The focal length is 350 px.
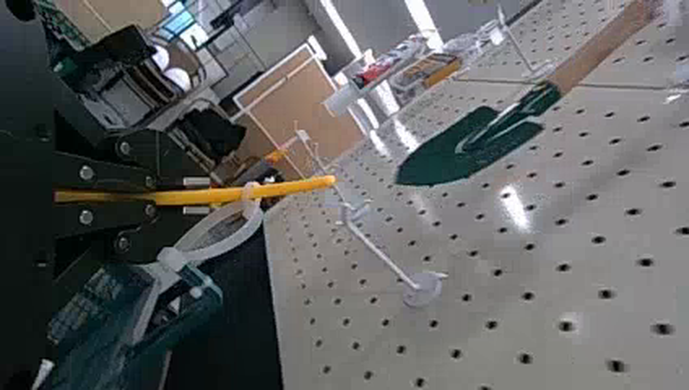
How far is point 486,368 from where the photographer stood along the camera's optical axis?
20.6cm

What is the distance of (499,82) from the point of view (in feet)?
1.623

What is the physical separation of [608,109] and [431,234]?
0.637ft

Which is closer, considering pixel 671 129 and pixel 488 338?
pixel 488 338

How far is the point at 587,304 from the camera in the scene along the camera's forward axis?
7.87 inches

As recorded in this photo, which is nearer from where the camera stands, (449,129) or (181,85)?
(449,129)

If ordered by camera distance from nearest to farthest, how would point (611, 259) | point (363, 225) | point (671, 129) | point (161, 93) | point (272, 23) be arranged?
point (611, 259) < point (671, 129) < point (363, 225) < point (161, 93) < point (272, 23)

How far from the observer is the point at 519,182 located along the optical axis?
1.016 ft

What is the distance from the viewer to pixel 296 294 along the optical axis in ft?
1.248

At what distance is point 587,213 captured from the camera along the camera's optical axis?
245mm

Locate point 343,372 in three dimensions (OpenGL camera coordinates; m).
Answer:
(-0.005, -0.135, -0.263)

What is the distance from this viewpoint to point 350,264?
0.367 meters

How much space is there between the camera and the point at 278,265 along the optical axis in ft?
1.498

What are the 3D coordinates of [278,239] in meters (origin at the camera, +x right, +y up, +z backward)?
(-0.104, -0.068, -0.517)

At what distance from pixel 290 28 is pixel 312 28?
1.225 ft

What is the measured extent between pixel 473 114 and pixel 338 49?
6.007 m

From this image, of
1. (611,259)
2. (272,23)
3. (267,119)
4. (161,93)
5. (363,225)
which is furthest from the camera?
(272,23)

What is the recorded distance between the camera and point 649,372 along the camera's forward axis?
162 mm

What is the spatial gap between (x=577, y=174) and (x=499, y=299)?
0.413ft

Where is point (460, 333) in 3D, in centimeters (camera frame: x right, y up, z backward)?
(7.3, -9.3, -23.2)

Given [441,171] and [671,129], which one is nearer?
[441,171]

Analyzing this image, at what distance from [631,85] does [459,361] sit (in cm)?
29.9

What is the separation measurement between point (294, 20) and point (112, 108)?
3351 millimetres
